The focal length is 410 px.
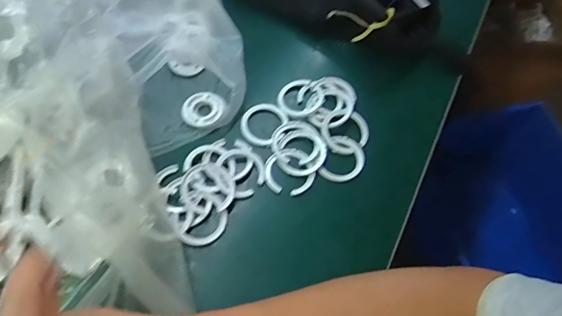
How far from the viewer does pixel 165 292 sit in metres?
0.349

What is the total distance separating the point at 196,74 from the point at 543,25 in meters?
1.313

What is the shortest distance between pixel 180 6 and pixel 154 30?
4.4 cm

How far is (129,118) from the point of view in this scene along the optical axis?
0.393m

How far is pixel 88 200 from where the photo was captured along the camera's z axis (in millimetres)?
348

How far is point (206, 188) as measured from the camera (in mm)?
414

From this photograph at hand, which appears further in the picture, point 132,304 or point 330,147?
point 330,147

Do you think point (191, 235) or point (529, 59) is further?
point (529, 59)

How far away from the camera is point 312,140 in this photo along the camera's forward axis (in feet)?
1.451

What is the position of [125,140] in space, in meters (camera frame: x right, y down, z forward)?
(-0.142, -0.016, 0.376)

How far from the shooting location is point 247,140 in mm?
445

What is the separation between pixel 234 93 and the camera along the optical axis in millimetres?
436

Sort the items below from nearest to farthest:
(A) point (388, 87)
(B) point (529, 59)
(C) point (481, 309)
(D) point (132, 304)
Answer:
(C) point (481, 309) < (D) point (132, 304) < (A) point (388, 87) < (B) point (529, 59)

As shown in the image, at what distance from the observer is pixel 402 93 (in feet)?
1.787

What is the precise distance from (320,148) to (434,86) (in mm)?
191

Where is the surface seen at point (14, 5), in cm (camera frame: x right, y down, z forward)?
(-23.4, -13.4, 36.0)

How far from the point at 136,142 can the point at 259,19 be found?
0.288 meters

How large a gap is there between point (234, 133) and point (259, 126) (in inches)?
1.12

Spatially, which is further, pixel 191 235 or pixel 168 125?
pixel 168 125

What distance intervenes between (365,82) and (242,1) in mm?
209

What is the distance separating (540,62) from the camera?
120.0cm

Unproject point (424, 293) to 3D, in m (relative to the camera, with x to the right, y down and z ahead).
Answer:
(0.111, 0.105, 0.319)

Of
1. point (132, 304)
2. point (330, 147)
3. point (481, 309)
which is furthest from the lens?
point (330, 147)
